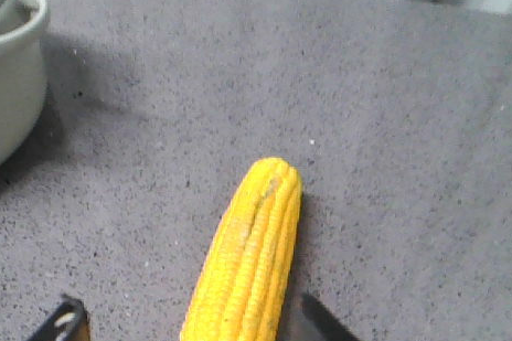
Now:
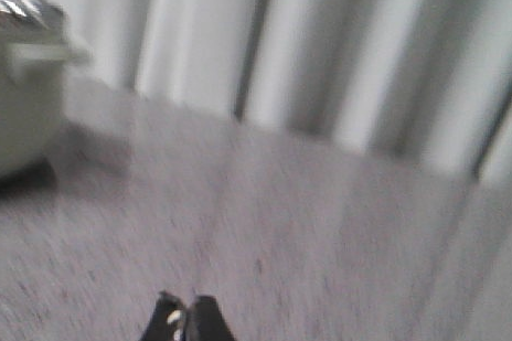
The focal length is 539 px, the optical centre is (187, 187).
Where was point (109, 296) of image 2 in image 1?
[132, 309]
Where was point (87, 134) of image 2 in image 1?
[78, 52]
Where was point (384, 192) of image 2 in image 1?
[425, 72]
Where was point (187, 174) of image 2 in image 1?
[196, 97]
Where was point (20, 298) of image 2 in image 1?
hidden
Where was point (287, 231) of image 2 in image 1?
[313, 167]
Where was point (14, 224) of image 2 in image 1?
[21, 224]
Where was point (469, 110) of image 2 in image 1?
out of view
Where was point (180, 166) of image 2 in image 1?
[187, 83]
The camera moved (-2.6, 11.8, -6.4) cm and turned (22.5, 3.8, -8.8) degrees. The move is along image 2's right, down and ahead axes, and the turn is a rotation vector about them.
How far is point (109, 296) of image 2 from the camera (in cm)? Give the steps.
Same point in image 1: (132, 309)
Lens distortion: small
Corrected for the turn = (132, 309) rotated by (-22.5, -3.8, 8.8) degrees = (41, 554)
Disparity in y = 554 − 296 = 258 px
Pixels from centre = 554 − 187 = 367 px
Depth = (focal length × move down − pixels from centre × move ahead) / disparity = (539 × 11.8 − 367 × (-6.4)) / 258 = (6360.2 − (-2348.8)) / 258 = 8709 / 258 = 33.8 cm
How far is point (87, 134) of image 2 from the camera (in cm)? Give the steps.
Same point in image 1: (78, 52)
Lens distortion: small
Corrected for the turn = (78, 52) rotated by (-22.5, -3.8, 8.8) degrees = (49, 248)
Disparity in y = 248 − 134 = 114 px
Pixels from centre = 248 − 187 = 61 px
Depth = (focal length × move down − pixels from centre × move ahead) / disparity = (539 × 11.8 − 61 × (-6.4)) / 114 = (6360.2 − (-390.4)) / 114 = 6750.6 / 114 = 59.2 cm
